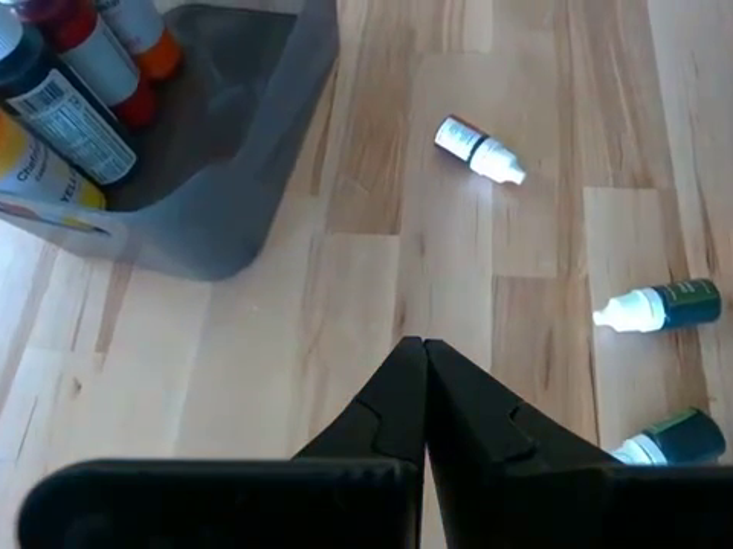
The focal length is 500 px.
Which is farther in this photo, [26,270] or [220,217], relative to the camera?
[26,270]

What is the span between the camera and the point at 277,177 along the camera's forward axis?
0.250 meters

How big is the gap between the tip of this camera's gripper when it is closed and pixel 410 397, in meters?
0.034

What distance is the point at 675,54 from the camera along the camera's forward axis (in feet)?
0.874

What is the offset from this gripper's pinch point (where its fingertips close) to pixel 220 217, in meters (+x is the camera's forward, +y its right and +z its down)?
(0.096, -0.074, -0.043)

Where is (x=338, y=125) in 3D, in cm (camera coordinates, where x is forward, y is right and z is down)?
(27.5, -1.5, -8.2)

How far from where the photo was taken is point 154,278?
0.251 meters

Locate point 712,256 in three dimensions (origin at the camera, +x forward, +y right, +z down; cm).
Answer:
(21.9, 15.8, -0.8)

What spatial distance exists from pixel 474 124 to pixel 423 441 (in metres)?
0.230

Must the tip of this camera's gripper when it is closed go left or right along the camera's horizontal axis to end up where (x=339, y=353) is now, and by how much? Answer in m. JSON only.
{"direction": "left", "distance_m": 0.026}

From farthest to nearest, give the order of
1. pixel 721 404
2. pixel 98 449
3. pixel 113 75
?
pixel 113 75
pixel 98 449
pixel 721 404

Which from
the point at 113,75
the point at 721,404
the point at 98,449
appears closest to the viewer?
the point at 721,404

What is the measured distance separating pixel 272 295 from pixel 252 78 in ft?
0.459

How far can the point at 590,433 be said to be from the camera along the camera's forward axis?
0.197 meters

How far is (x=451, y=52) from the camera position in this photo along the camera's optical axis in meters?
0.286

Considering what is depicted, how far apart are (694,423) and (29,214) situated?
0.273m

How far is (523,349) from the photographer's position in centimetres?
21.4

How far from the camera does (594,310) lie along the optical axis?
0.217 m

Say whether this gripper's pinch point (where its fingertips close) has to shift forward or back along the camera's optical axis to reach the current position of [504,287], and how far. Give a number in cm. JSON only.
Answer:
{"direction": "forward", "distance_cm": 11.7}

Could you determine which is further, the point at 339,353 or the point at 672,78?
the point at 672,78

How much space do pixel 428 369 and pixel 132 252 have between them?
0.587 ft

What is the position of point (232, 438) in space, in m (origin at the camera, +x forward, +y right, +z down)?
(0.215, -0.057, 0.071)

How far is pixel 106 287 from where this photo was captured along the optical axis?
25.3cm

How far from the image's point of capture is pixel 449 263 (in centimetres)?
23.4

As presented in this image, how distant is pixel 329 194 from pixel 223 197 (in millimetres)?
70

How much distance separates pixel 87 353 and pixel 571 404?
22.3 cm

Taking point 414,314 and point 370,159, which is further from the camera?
point 370,159
